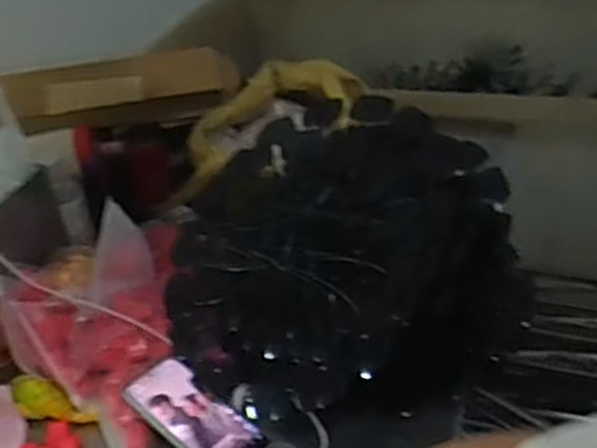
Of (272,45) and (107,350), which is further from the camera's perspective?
(272,45)

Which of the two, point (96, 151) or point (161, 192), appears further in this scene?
point (161, 192)

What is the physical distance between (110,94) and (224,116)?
0.17 meters

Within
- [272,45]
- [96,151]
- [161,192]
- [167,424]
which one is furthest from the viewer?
[272,45]

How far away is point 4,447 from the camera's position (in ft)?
2.77

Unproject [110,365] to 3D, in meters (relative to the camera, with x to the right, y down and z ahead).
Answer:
(-0.213, 0.161, 0.857)

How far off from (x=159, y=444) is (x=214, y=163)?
438 millimetres

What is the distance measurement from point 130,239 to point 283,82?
39.4cm

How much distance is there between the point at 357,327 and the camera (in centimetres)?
80.5

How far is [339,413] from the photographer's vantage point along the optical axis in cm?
83.3

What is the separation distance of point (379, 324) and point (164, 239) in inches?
14.28

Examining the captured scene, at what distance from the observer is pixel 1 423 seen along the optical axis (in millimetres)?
874

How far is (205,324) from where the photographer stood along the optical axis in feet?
3.07

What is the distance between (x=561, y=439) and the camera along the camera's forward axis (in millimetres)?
366

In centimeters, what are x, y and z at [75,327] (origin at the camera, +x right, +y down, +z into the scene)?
(-25.8, 11.9, 87.5)

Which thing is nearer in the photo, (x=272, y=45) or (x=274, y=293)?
(x=274, y=293)

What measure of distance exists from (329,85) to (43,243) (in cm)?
48.0

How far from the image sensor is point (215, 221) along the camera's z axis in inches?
37.78

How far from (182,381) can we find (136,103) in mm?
484

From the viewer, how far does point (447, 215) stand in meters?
0.80

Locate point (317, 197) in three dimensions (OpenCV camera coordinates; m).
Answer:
(0.022, -0.032, 0.884)

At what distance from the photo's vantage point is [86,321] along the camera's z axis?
0.88 m

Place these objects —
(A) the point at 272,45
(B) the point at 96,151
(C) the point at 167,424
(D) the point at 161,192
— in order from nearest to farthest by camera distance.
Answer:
1. (C) the point at 167,424
2. (B) the point at 96,151
3. (D) the point at 161,192
4. (A) the point at 272,45
